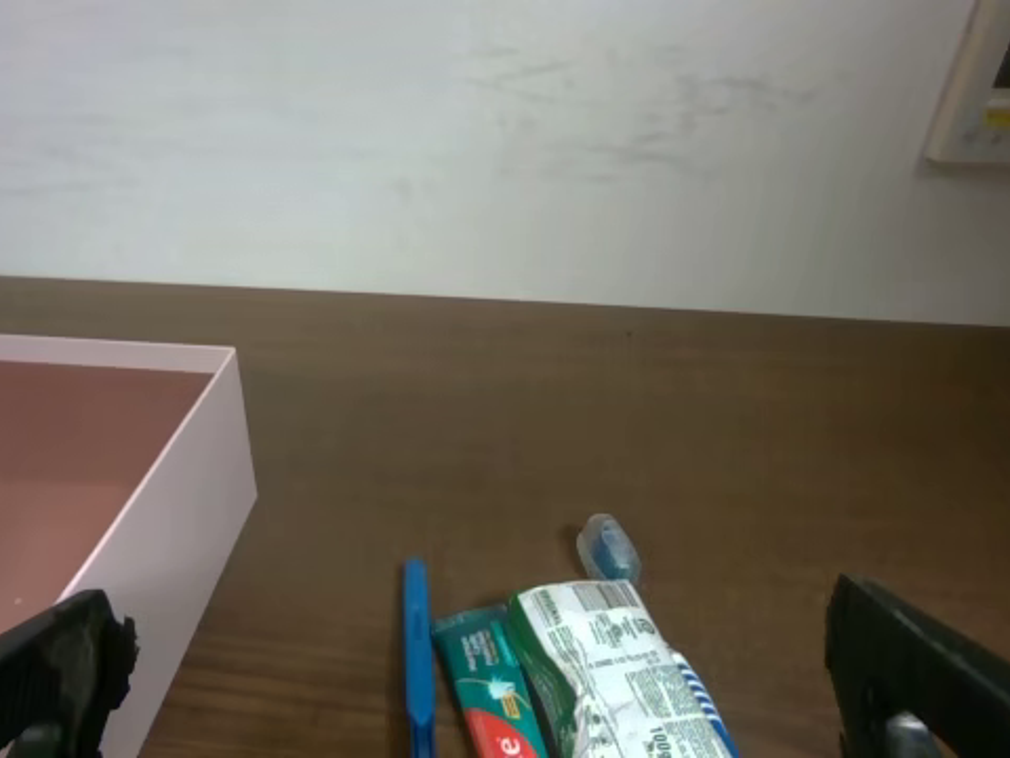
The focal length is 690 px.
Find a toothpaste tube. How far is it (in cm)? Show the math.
Position in the image: (478, 660)
Edge pixels: (458, 699), (523, 679)
Apparent size = √((523 − 458)² + (699 − 679)²) = 68 px
True size ≈ 2.6 cm
Depth = focal length × true size / apparent size = 690 × 2.6 / 68 = 26.4 cm
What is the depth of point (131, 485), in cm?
37.8
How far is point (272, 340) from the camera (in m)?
0.547
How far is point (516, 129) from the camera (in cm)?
54.8
